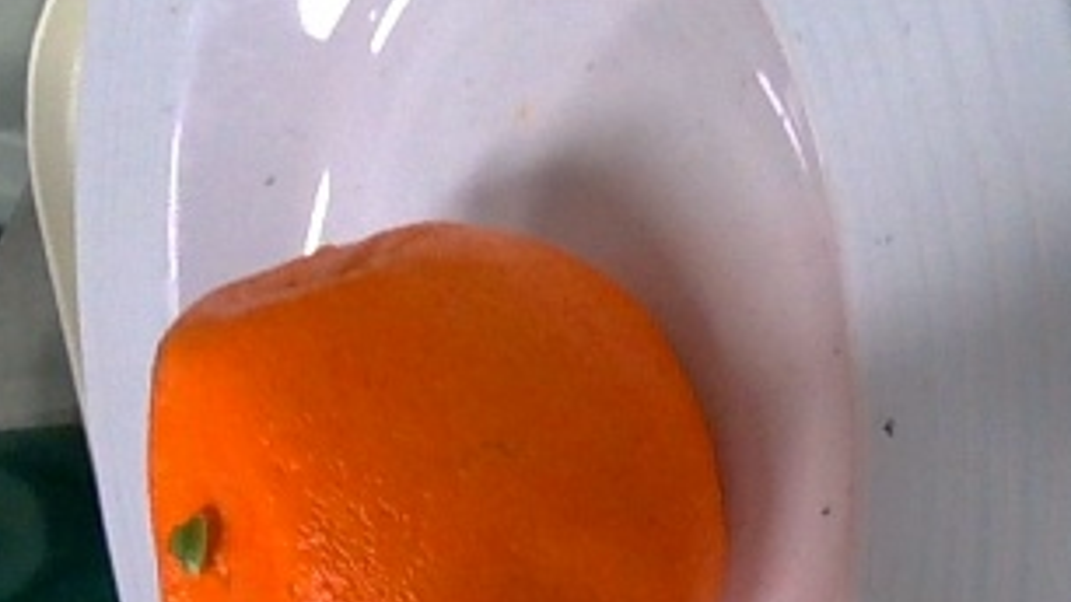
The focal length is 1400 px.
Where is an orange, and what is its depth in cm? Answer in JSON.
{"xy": [439, 491], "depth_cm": 14.1}
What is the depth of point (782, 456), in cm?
15.9
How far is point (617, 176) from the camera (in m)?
0.179
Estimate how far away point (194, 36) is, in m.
0.230
